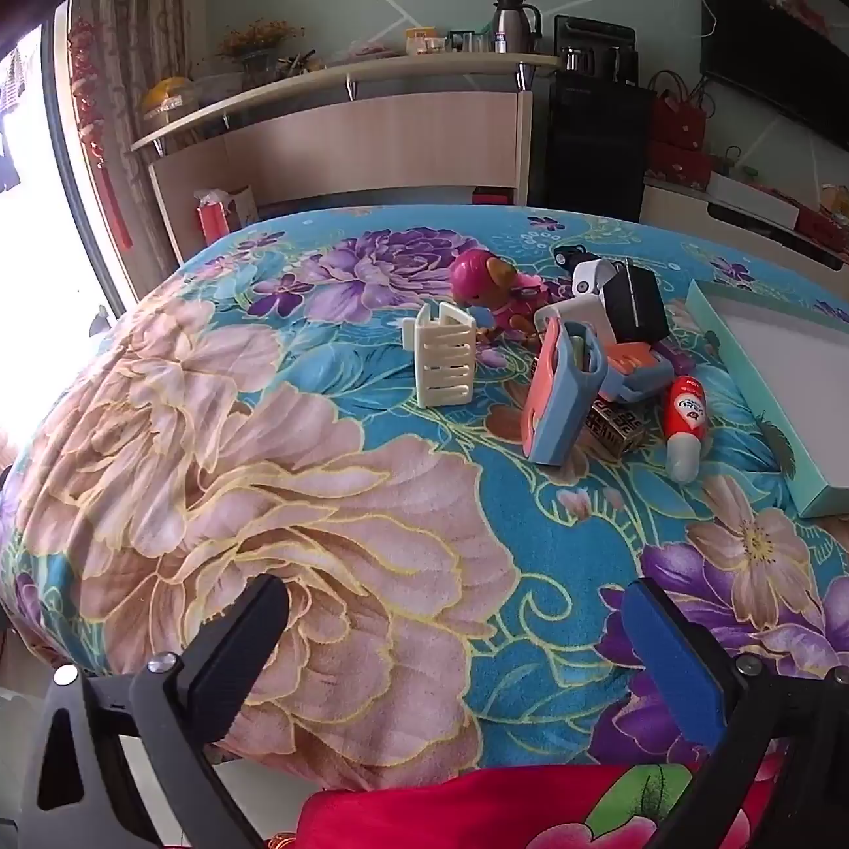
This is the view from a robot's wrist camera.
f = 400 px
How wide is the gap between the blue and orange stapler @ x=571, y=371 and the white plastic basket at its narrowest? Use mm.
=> 32 millimeters.
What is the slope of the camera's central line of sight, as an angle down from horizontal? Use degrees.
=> 47 degrees.
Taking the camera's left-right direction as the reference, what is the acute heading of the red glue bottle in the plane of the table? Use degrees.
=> 63 degrees.
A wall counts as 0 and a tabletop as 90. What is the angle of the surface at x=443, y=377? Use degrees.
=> 8 degrees.
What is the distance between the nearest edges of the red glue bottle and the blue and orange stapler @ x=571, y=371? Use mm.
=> 53 millimeters.
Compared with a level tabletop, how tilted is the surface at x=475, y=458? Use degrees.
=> 0 degrees.
